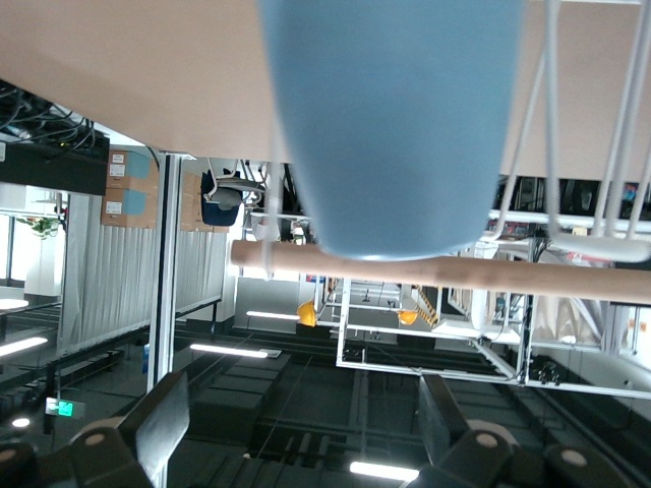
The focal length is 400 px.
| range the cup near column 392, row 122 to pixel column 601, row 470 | 0.098 m |
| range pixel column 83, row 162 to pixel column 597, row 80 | 0.833 m |
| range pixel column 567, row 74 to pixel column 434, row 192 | 0.332 m |
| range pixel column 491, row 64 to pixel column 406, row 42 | 0.025 m |
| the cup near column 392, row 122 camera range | 0.102 m |
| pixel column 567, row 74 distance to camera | 0.348 m |
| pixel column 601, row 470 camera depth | 0.093 m |
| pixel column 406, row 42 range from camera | 0.094 m |
